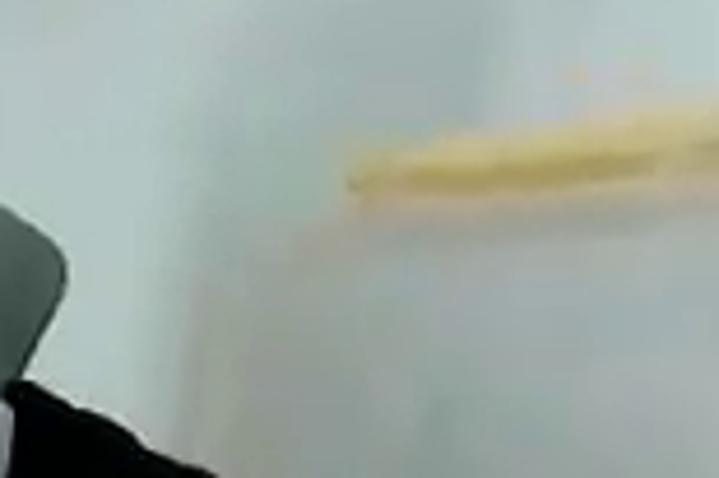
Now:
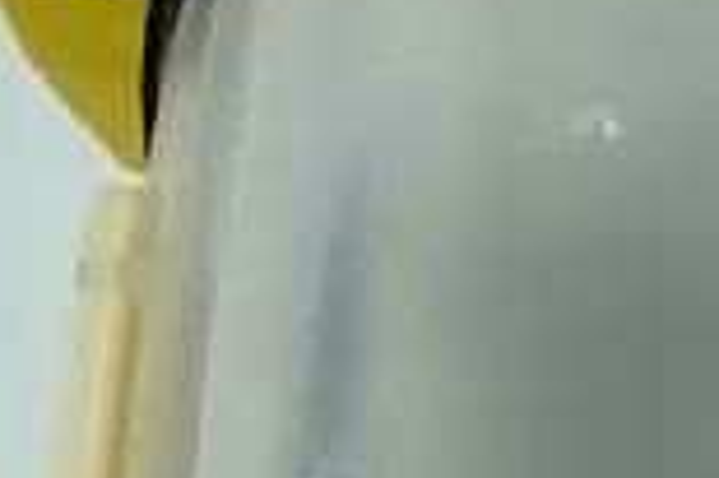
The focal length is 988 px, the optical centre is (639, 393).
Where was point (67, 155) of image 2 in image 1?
out of view
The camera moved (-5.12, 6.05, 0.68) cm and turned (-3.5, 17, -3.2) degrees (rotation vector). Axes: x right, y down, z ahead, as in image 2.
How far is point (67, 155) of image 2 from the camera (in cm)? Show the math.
Match in image 1: out of view, so can't triangulate
Depth ≈ 18.4 cm
